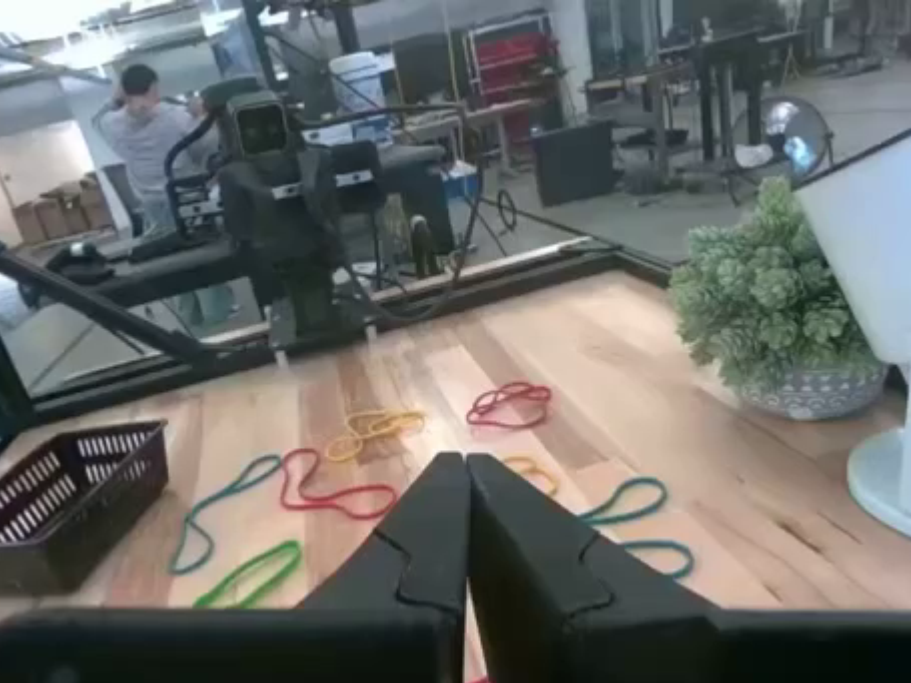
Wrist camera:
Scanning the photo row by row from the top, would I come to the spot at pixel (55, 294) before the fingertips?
yes
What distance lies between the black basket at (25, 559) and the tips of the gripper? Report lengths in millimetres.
about 397mm
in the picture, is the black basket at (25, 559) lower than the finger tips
yes
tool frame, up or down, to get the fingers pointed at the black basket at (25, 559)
down
